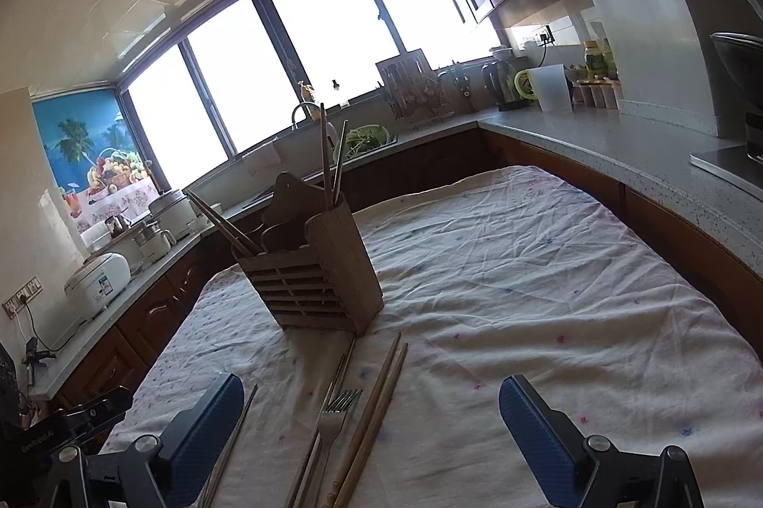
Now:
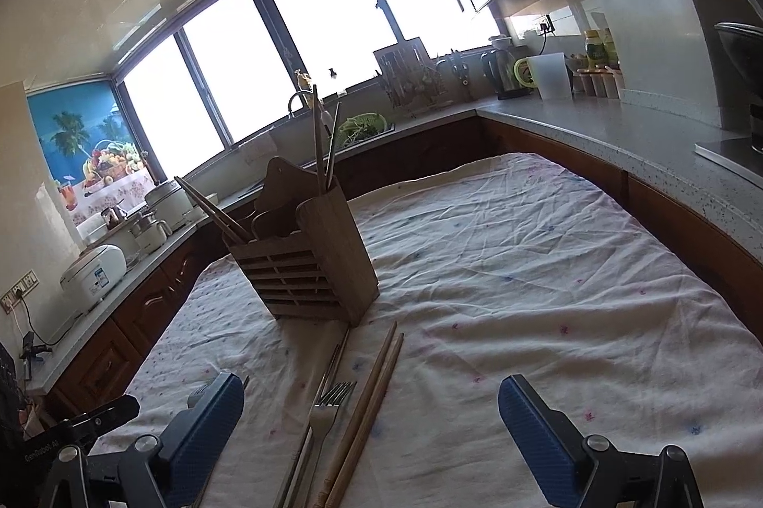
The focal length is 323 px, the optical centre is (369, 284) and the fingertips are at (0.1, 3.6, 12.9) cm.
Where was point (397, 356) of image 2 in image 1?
[402, 365]
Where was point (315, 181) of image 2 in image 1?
[322, 197]
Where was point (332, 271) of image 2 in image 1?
[339, 283]
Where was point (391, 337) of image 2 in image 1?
[395, 347]
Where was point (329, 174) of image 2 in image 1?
[336, 190]
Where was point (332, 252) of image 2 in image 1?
[338, 265]
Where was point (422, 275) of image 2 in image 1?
[425, 287]
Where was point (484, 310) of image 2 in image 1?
[485, 320]
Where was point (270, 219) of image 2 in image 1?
[278, 233]
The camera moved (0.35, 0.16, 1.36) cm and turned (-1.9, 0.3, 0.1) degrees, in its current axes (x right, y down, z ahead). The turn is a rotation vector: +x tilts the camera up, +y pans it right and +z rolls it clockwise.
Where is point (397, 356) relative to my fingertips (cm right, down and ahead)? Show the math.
Match in image 1: (402, 365)
Lens distortion: small
Without the rotation = (402, 365) rotated by (1.9, -0.3, -0.1) degrees = (400, 354)
Parallax in x = 400 - 397 = 3 px, too small to triangulate
Depth by eye ≈ 27.9 cm
Right of the camera ≈ 2.5 cm
Down from the camera ≈ 6.4 cm
From the fingertips = (right, down, depth) - fingertips = (2.5, 6.4, 27.9) - (0.1, 3.6, 12.9) = (2.4, 2.8, 15.0) cm
If I closed now, would that point be between the fingertips? no
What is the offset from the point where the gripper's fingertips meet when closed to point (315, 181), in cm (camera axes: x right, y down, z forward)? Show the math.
Match in image 1: (322, 197)
Lens distortion: small
Without the rotation = (322, 197) rotated by (1.9, -0.3, -0.1) degrees = (320, 185)
Parallax in x = 320 - 315 = 5 px, too small to triangulate
Depth by eye ≈ 32.7 cm
Right of the camera ≈ -5.7 cm
Down from the camera ≈ -10.9 cm
From the fingertips = (right, down, depth) - fingertips = (-5.7, -10.9, 32.7) - (0.1, 3.6, 12.9) = (-5.8, -14.5, 19.8) cm
If I closed now, would that point be between the fingertips? no
